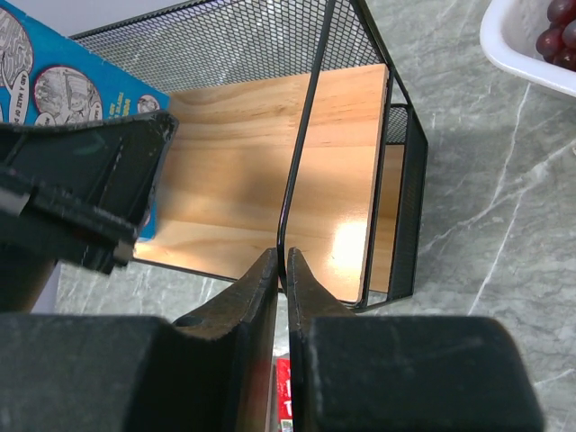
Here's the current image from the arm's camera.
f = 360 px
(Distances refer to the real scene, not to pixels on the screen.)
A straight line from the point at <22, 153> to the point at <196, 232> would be 13.8 cm long.
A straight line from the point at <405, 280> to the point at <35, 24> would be 33.8 cm long.
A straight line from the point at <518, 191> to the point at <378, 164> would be 18.4 cm long.
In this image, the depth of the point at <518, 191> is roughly 32.2 cm.
